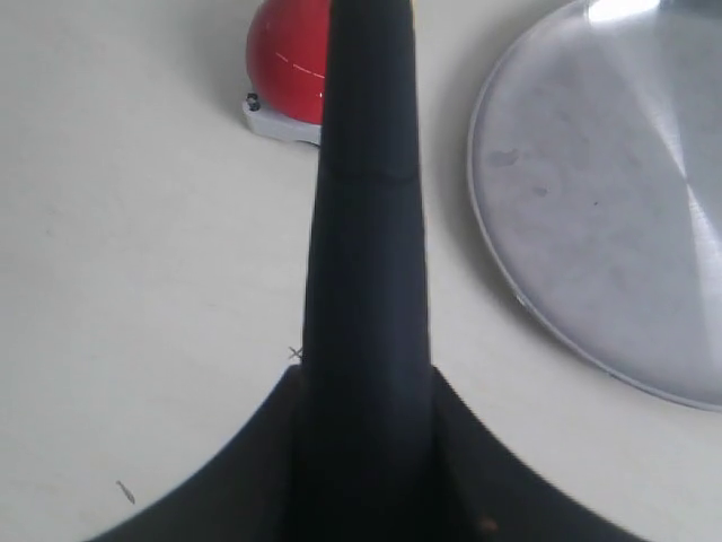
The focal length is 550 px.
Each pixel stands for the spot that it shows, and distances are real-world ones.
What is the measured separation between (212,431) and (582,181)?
0.252m

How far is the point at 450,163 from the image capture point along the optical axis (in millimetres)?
341

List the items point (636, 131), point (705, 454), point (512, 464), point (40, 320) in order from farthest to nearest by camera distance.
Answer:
point (636, 131) > point (40, 320) > point (705, 454) > point (512, 464)

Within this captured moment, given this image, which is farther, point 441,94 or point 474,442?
point 441,94

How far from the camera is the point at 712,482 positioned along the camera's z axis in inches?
10.94

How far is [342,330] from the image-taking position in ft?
0.291

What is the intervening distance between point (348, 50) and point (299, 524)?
0.083 metres

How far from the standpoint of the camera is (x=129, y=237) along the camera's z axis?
330mm

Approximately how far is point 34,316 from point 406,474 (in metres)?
0.299

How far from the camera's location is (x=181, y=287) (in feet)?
1.044

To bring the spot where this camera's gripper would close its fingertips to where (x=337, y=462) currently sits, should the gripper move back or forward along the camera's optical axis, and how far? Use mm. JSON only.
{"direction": "back", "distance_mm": 37}

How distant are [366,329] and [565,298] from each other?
9.70 inches

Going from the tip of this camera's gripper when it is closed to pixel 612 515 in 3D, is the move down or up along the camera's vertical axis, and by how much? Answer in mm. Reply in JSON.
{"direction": "down", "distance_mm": 96}

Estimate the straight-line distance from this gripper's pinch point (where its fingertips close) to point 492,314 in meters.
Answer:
0.202

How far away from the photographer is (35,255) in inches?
12.87

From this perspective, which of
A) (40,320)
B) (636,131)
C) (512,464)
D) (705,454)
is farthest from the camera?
(636,131)

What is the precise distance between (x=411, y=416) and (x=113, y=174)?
31.1 centimetres

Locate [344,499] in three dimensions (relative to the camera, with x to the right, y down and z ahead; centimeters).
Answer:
(-0.2, 3.6, 8.1)

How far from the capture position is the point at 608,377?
0.972 ft

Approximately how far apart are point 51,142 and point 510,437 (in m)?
0.323

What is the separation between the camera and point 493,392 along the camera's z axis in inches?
11.60

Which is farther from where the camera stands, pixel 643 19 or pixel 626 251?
pixel 643 19

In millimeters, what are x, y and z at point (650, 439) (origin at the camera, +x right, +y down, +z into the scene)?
(148, 97, 285)

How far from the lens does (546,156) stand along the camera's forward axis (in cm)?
33.7

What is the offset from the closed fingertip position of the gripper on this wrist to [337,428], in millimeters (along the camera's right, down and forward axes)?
(-5, -6, -36)

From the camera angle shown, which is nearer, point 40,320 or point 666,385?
point 666,385

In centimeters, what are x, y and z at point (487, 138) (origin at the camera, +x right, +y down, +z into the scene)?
(7.7, -6.7, 33.6)
